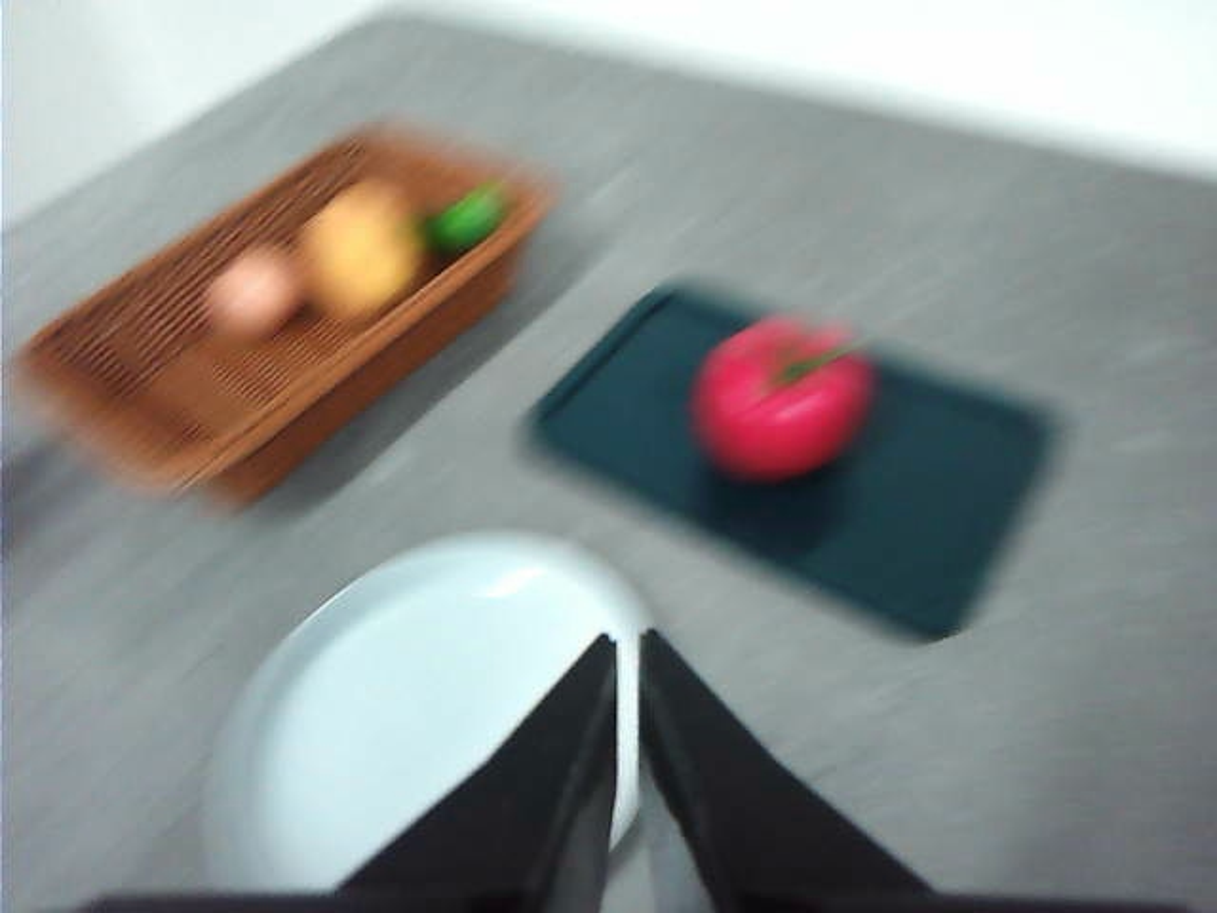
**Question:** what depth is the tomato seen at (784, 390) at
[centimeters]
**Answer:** 41.7cm

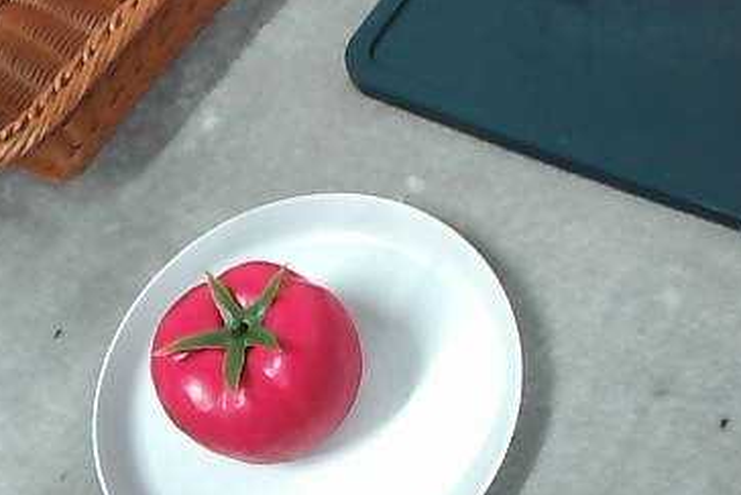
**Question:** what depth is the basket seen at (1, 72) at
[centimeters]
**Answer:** 54.0cm

